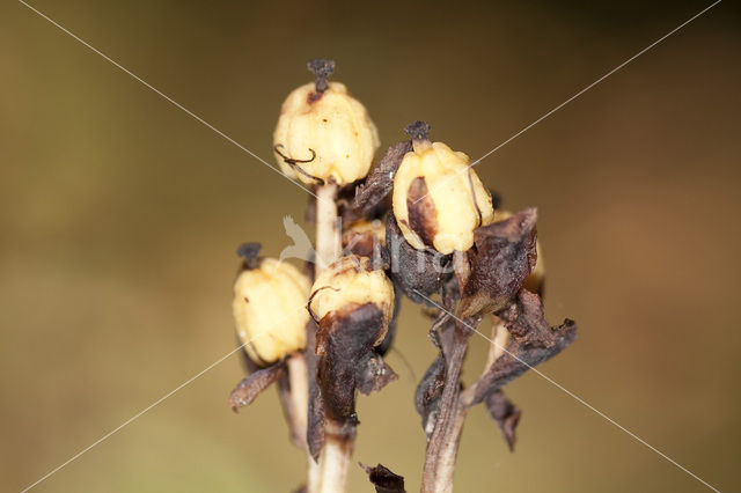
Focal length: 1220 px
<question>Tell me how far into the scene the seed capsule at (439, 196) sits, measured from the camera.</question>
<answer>The seed capsule at (439, 196) sits about 8.3 cm away.</answer>
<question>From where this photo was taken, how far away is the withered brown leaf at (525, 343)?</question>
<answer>That's 8.9 cm.</answer>
